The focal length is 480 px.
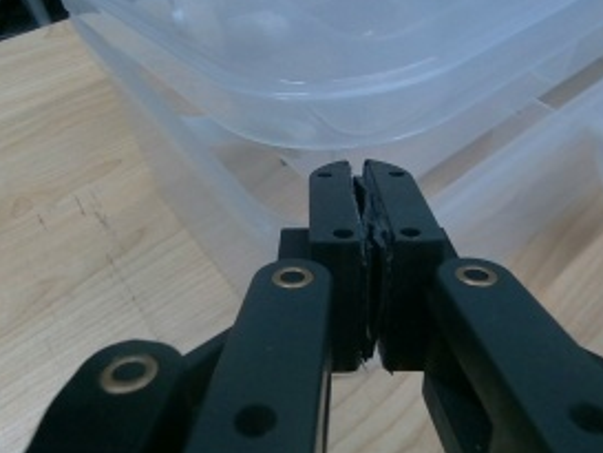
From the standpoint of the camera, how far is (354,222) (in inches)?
3.59

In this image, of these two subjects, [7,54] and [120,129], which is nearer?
[120,129]

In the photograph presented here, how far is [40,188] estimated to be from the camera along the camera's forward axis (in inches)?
10.95

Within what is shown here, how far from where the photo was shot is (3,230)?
0.854ft

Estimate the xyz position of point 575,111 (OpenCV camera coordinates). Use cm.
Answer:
(9.3, -3.9, 15.6)

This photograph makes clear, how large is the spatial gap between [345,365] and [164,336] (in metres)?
0.147

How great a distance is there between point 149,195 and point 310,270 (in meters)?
0.212

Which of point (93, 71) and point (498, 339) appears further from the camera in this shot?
point (93, 71)

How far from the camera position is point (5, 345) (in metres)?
0.220

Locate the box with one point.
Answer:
(354,71)

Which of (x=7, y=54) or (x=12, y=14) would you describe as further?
(x=12, y=14)

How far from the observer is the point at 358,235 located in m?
0.087

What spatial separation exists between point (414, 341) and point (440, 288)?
0.061ft

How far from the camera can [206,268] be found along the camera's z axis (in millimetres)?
240

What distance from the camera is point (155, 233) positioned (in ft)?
0.837

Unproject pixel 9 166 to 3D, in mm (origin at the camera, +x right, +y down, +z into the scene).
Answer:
(-172, -35, 290)

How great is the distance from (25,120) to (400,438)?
0.295 metres

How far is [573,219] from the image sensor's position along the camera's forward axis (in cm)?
24.7
